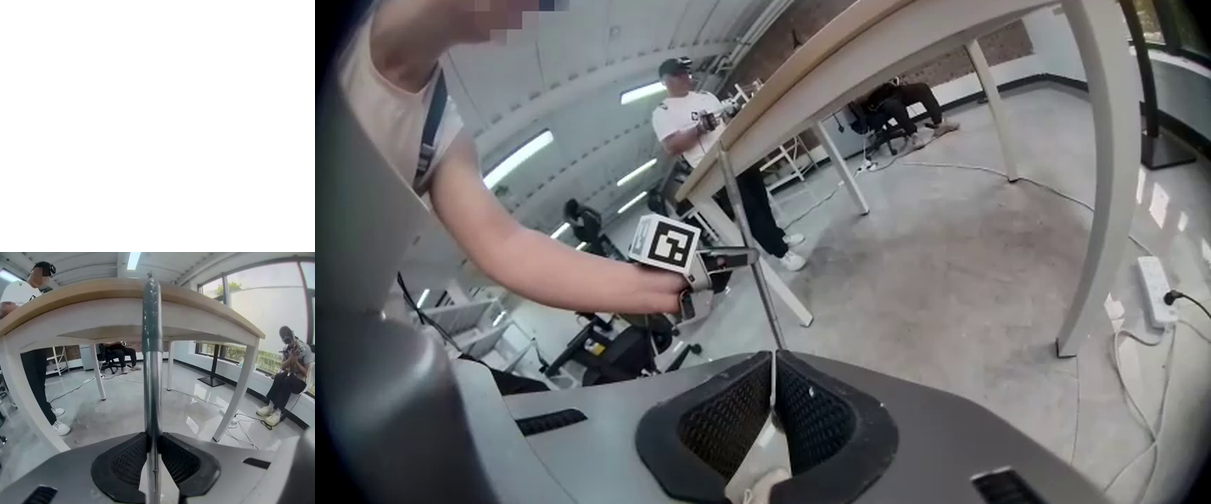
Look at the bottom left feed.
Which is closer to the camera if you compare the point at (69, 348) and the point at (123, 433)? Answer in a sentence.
Checking the point at (69, 348) against the point at (123, 433), the one with less depth is the point at (123, 433).
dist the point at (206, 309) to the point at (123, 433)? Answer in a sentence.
The vector from the point at (206, 309) to the point at (123, 433) has a length of 0.788 m.
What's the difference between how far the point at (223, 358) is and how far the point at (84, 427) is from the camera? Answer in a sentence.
The depth of the point at (223, 358) exceeds that of the point at (84, 427) by 1.301 m.
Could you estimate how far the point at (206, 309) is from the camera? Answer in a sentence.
The camera's distance to the point at (206, 309) comes out to 0.167 m.
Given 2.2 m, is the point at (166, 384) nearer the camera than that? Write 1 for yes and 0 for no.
1
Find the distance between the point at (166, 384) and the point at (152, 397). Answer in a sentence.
A string stretched from the point at (166, 384) to the point at (152, 397) would measure 1.401 m.
